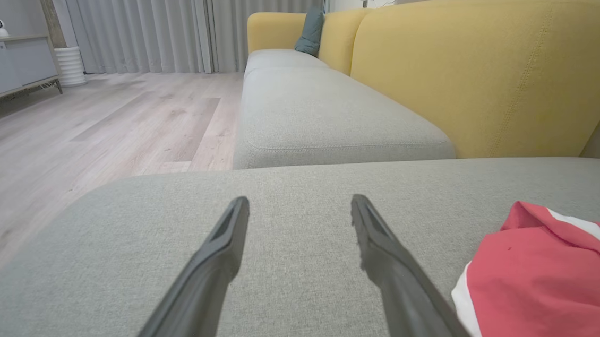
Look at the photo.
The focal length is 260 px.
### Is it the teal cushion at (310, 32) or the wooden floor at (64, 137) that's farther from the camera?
teal cushion

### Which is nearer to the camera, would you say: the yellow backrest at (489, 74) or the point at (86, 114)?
yellow backrest at (489, 74)

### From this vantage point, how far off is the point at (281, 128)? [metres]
0.64

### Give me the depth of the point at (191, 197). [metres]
0.34

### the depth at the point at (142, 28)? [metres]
3.16

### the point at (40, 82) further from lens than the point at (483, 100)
yes

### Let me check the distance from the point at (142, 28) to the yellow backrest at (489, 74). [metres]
3.79

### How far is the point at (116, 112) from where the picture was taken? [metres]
1.86

